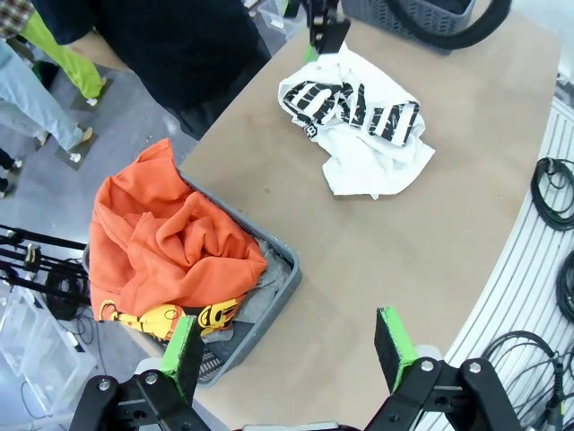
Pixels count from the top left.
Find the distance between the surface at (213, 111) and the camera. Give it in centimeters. 88.0 cm
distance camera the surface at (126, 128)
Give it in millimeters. 1838 mm
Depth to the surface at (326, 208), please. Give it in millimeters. 544 mm
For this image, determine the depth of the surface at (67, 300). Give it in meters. 1.558 m
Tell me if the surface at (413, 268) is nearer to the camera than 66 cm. Yes
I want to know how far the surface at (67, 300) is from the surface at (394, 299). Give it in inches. 72.7 in
